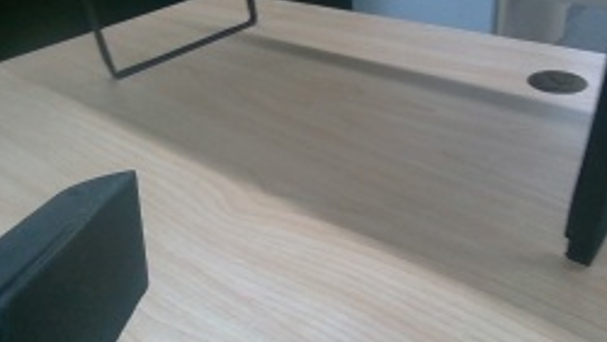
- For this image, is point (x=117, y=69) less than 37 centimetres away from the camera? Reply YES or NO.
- NO
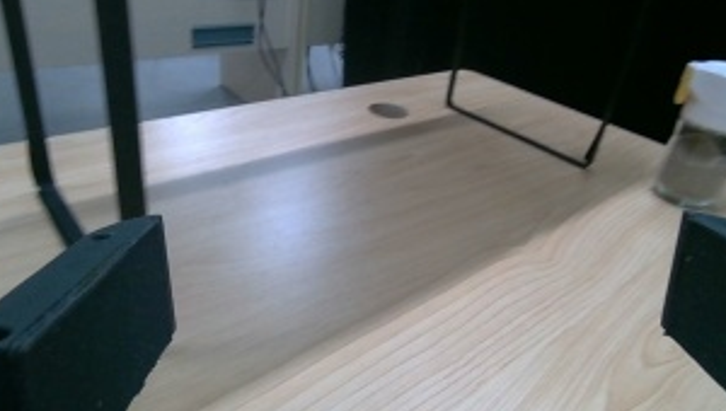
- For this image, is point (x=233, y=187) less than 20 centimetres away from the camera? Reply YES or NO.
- NO
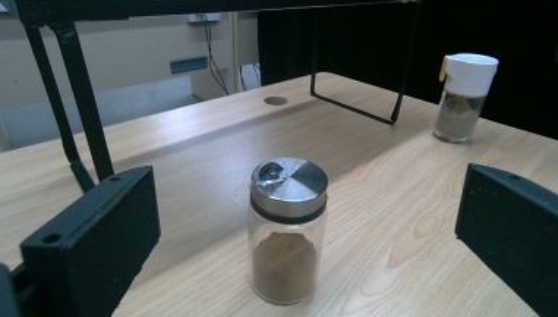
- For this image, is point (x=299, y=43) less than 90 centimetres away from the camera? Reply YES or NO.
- NO
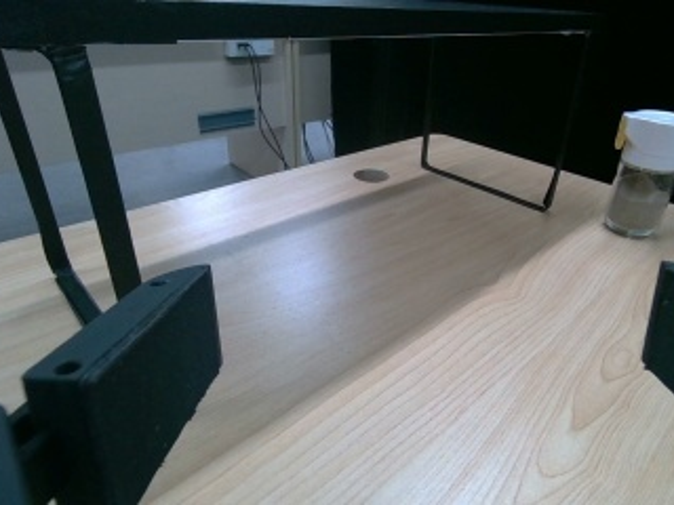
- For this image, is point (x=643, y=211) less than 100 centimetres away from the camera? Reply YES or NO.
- YES
